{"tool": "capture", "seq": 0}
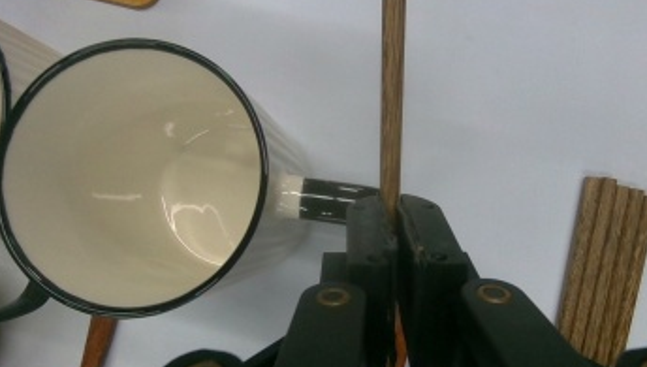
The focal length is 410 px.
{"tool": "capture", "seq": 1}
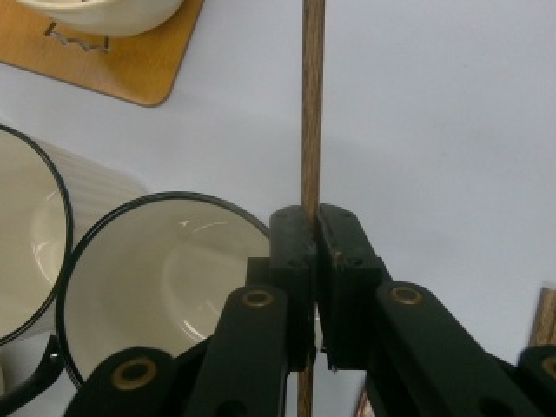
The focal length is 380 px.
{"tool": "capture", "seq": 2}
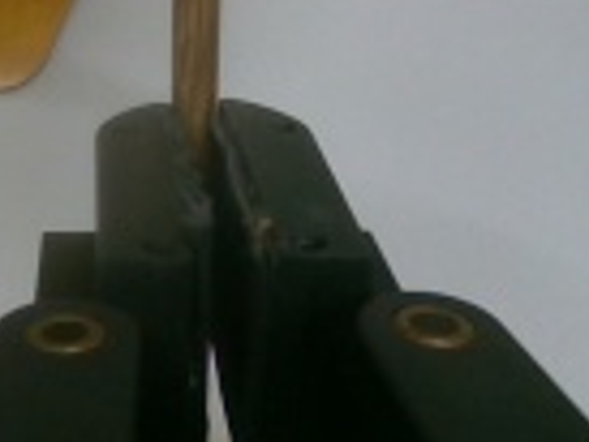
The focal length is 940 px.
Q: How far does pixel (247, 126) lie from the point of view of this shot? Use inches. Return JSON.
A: {"value_in": 4.2}
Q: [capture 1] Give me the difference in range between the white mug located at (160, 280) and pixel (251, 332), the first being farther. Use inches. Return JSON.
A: {"value_in": 6.2}
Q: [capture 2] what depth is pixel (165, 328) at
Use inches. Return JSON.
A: {"value_in": 3.2}
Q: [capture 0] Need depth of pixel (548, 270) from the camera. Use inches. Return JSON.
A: {"value_in": 7.8}
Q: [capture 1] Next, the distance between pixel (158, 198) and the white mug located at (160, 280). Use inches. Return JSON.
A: {"value_in": 3.9}
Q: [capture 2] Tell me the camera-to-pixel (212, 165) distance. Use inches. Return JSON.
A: {"value_in": 4.2}
